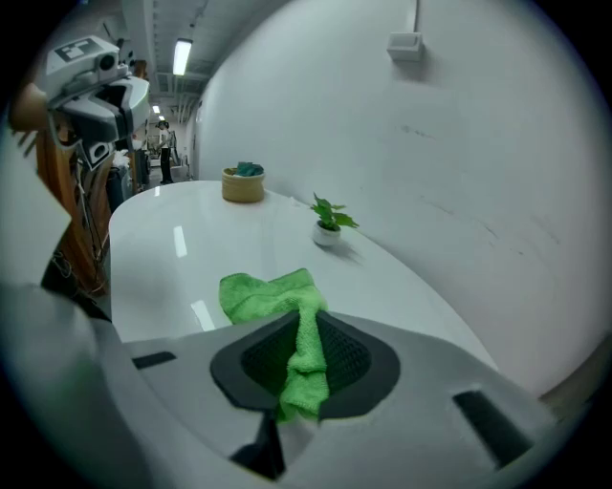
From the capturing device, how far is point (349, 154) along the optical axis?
385 mm

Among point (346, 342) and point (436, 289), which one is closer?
point (346, 342)

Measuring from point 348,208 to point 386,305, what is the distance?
0.31 metres

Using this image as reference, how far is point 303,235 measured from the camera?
33.7cm

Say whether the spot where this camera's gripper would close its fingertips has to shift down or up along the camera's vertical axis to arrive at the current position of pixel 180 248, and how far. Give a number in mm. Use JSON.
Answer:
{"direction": "up", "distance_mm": 38}

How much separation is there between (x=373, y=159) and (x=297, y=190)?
0.32 meters

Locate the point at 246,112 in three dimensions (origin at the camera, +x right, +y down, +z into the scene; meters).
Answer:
(-0.413, -0.869, 0.736)

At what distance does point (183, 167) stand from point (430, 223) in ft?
15.62

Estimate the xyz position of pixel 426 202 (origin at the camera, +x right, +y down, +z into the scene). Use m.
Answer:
(0.284, -0.090, 0.281)

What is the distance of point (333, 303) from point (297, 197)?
0.47 metres

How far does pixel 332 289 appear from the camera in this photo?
214 millimetres

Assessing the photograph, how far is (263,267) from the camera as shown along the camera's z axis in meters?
0.22

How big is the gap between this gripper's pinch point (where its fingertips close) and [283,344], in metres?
0.03

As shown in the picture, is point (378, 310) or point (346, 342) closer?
point (346, 342)

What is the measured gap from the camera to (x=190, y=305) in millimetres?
135

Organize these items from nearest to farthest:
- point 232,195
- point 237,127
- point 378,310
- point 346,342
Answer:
point 346,342, point 378,310, point 232,195, point 237,127

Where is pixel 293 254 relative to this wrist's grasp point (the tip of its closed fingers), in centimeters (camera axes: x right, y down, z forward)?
(-2.0, -2.6, 16.1)

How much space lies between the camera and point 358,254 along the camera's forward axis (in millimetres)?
316

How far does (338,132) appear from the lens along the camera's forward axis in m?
0.39

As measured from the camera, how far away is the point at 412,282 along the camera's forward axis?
270 mm

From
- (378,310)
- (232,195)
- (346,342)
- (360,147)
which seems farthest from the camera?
(232,195)

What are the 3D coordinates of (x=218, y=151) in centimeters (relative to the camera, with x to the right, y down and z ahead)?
(-93.3, -93.7, 122.7)

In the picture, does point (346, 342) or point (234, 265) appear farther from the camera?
point (234, 265)

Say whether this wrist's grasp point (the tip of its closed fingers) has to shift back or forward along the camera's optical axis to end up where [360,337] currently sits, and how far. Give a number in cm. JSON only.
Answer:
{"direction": "back", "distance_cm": 4.5}

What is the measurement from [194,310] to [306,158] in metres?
0.55

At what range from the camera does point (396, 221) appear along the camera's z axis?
13.46 inches

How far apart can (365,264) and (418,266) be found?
0.558ft
